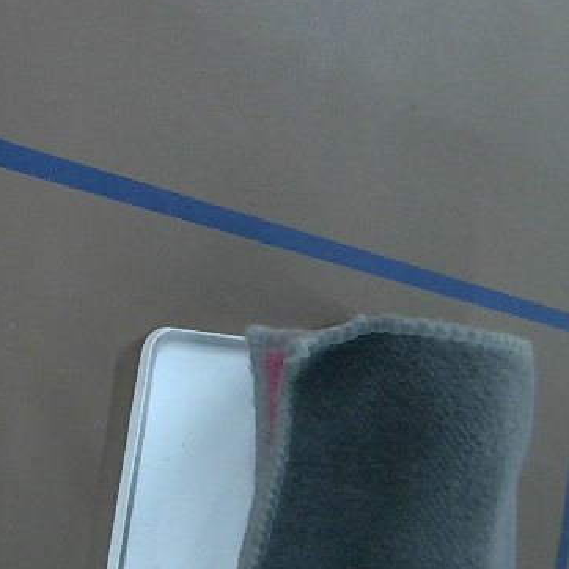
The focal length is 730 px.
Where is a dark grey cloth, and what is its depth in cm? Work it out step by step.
Pixel: (392, 450)
Opposite edges: (258, 459), (517, 475)
Apparent span = sqrt((517 - 258)^2 + (475 - 459)^2) = 259 px
Actual span: about 7.0 cm
Distance from the camera = focal length * actual span / apparent span = 730 * 7.0 / 259 = 19.7 cm
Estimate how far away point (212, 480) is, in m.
0.306
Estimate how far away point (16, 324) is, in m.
0.273
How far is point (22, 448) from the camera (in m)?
0.274
